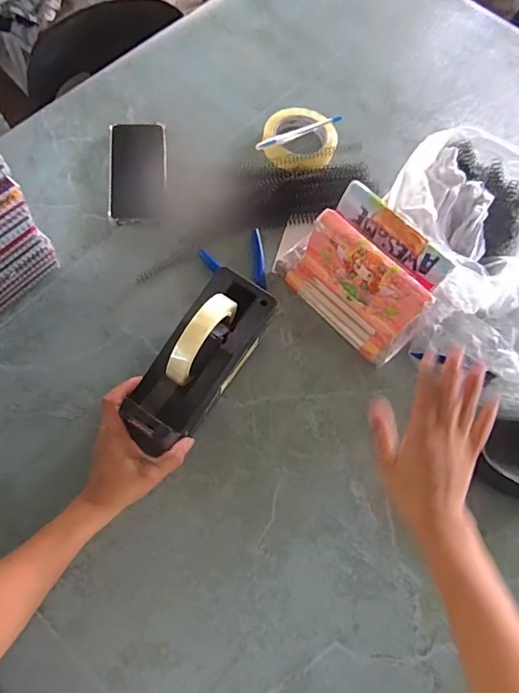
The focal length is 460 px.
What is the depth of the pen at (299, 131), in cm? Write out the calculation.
Edges: (255, 148), (342, 118)
Physical size parallel to the image plane ≈ 13.5 cm
Size in pixels = √((342 - 255)² + (148 - 118)²) = 92 px
Depth = focal length · physical size / size in pixels = 460 · 13.5 / 92 = 67.5 cm
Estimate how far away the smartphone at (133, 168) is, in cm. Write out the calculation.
Edges: (138, 124), (137, 221)
Physical size parallel to the image plane ≈ 13.7 cm
Size in pixels = √((138 - 137)² + (221 - 124)²) = 97 px
Depth = focal length · physical size / size in pixels = 460 · 13.7 / 97 = 65.0 cm
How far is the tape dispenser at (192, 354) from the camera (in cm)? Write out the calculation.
Edges: (255, 283), (138, 448)
Physical size parallel to the image plane ≈ 20.9 cm
Size in pixels = √((255 - 138)² + (448 - 283)²) = 202 px
Depth = focal length · physical size / size in pixels = 460 · 20.9 / 202 = 47.6 cm
